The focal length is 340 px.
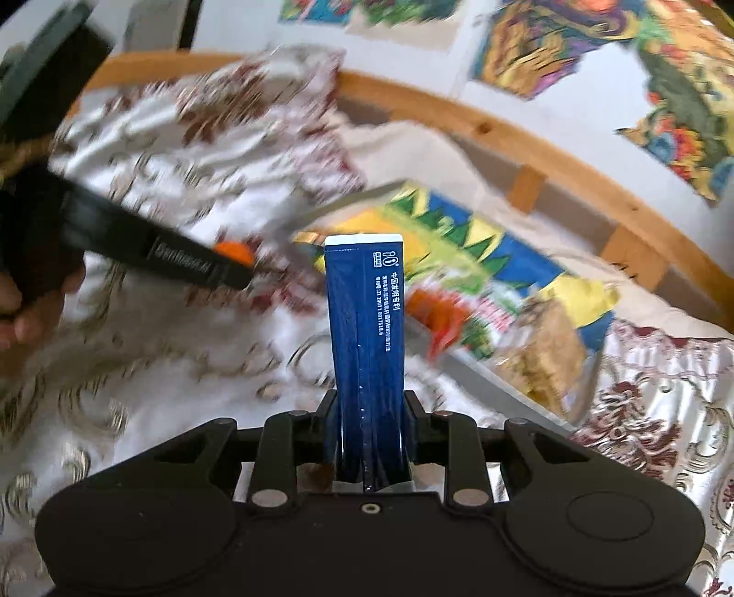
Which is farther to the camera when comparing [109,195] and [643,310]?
[643,310]

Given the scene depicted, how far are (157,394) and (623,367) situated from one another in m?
0.46

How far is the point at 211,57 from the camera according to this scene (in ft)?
1.44

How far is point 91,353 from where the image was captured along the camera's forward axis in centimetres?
19.0

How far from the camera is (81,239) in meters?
0.08

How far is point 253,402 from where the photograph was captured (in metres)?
0.21

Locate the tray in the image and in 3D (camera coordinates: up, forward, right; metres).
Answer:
(464, 368), at (-0.041, 0.267, 0.074)

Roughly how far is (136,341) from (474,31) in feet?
2.32

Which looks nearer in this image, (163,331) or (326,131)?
(163,331)

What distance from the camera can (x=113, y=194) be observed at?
288 mm

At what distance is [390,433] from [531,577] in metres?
0.09

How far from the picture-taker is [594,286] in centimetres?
37.8

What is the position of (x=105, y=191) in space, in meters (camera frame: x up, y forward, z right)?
(0.141, 0.280, -0.298)

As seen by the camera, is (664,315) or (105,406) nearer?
(105,406)

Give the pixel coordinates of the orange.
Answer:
[234,252]

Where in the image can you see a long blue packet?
(367, 331)

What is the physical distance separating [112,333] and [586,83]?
73.4 cm

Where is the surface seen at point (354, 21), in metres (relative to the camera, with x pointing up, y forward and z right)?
(0.656, 0.550, -0.037)

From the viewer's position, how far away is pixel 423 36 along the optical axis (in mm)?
507

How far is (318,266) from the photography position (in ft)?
1.08
